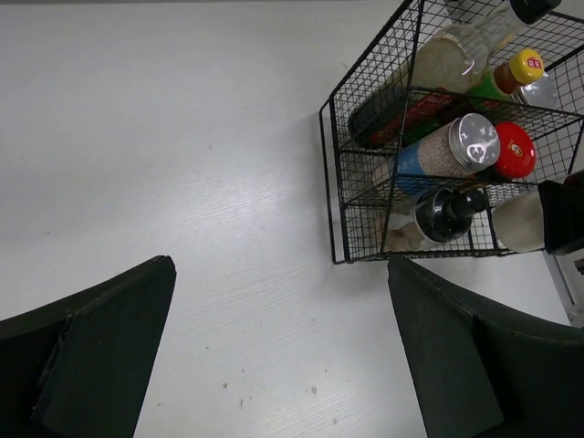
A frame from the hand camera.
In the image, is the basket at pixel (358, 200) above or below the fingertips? above
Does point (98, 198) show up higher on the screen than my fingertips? yes
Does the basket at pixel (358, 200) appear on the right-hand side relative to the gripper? yes
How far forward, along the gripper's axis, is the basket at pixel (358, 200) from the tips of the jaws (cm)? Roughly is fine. 25cm
